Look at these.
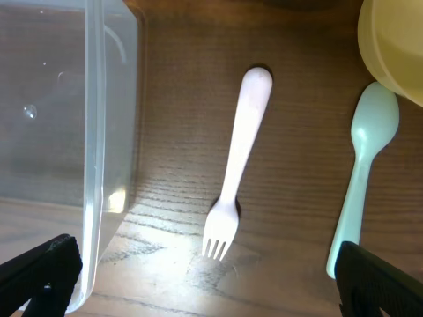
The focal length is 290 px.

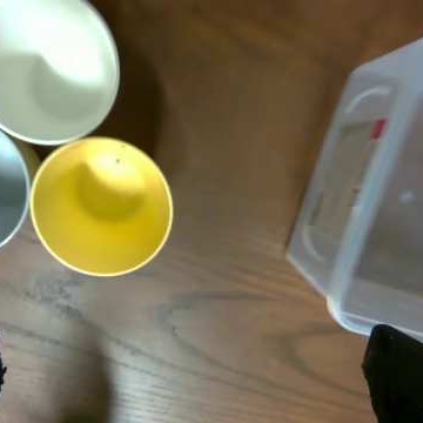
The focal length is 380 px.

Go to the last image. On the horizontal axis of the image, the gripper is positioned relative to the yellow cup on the right.
